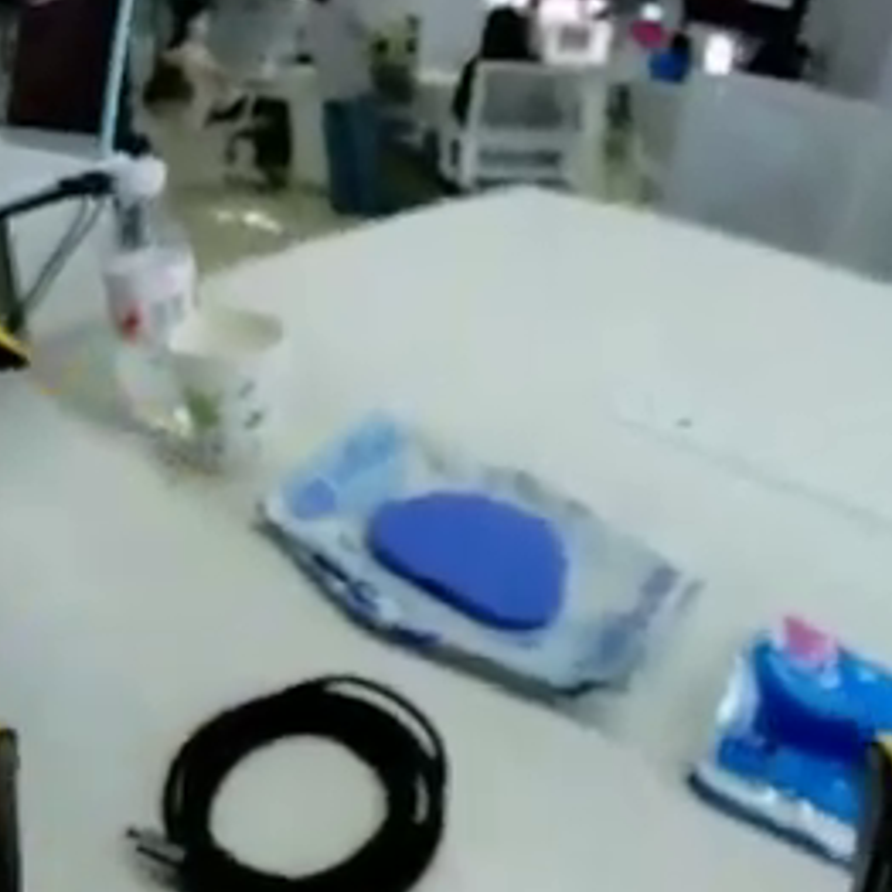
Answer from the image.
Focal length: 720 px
the paper cup @ (216, 331) width across:
5.8 cm
sensor-to-paper cup @ (216, 331) distance:
44.1 cm
